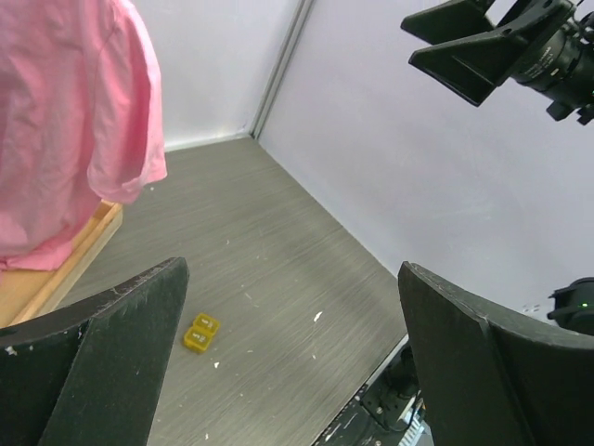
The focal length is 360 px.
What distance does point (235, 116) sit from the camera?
105.3 cm

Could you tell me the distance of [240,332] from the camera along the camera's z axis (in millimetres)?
655

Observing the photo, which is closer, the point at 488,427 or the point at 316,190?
the point at 488,427

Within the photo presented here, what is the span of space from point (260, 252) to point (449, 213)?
0.452 meters

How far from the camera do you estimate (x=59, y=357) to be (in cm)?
6.9

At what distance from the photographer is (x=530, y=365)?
6.6cm

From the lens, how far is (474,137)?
30.31 inches

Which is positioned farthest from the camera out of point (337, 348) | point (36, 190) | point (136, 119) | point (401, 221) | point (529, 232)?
point (401, 221)

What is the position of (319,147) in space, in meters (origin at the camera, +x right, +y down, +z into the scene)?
(0.063, -0.218, 1.028)

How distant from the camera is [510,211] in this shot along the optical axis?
77.0 centimetres

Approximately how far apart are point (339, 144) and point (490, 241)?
44.4 centimetres

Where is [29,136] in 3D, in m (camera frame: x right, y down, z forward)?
(-0.329, -0.108, 0.441)

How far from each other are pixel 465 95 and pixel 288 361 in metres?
0.510

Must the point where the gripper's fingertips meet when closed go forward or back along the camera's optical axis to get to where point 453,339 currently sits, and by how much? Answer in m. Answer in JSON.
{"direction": "back", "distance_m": 0.052}

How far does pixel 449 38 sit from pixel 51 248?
64.1 cm

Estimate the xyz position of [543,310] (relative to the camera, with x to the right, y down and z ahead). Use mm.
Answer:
(342, 120, 500)

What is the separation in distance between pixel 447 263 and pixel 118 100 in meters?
0.796

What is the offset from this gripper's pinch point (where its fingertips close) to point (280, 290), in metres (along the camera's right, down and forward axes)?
(-0.032, 0.119, 0.606)

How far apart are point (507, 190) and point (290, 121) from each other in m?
0.597

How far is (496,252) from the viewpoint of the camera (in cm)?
81.5

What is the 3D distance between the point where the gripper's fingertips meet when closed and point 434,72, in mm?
291

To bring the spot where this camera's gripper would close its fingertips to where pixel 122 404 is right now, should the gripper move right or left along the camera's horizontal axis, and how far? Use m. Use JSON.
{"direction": "left", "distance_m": 0.043}

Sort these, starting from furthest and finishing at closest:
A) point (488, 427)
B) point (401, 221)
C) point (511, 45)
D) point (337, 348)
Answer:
point (401, 221) > point (337, 348) > point (511, 45) > point (488, 427)

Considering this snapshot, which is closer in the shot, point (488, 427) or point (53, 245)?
point (488, 427)

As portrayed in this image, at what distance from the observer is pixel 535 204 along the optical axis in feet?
2.416

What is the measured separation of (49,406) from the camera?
0.067 meters

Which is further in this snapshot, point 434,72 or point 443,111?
point 443,111
